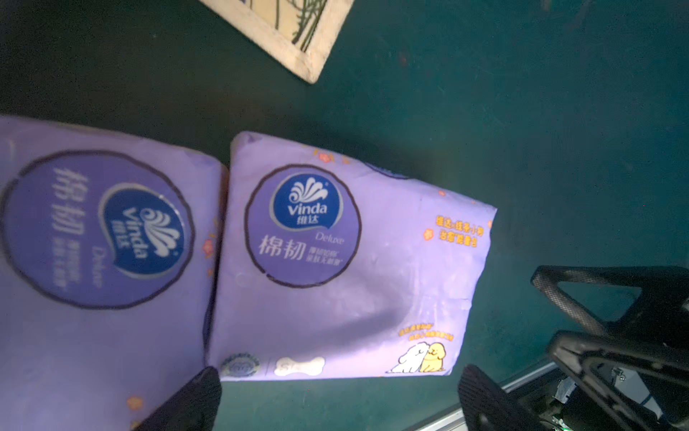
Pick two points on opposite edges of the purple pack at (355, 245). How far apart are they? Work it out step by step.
Real size ≈ 9.2 cm
Edges: (341, 377), (365, 163)
Apparent size = √((365 − 341)² + (377 − 163)²) = 215 px
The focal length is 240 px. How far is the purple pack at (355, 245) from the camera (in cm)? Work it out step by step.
Depth = focal length × real size ÷ apparent size = 240 × 9.2 ÷ 215 = 10.3 cm
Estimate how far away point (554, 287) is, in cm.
17.9
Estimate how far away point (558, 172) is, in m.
0.23
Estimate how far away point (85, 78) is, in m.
0.11
